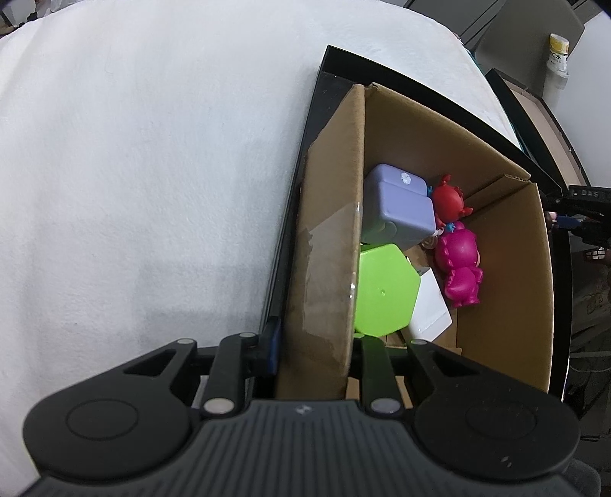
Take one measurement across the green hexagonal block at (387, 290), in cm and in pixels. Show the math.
True size ≈ 4.8 cm
Opposite edges: (384, 335), (391, 243)
Size in pixels = √((391 − 384)² + (335 − 243)²) = 92 px
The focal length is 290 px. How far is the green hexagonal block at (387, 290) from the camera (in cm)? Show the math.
Distance from the camera = focal length × true size ÷ size in pixels = 290 × 4.8 ÷ 92 = 15.1 cm
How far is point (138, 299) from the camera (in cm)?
16.0
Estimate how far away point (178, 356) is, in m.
0.083
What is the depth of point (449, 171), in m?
0.172
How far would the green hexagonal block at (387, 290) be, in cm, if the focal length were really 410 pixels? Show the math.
Distance from the camera = focal length × true size ÷ size in pixels = 410 × 4.8 ÷ 92 = 21.4 cm
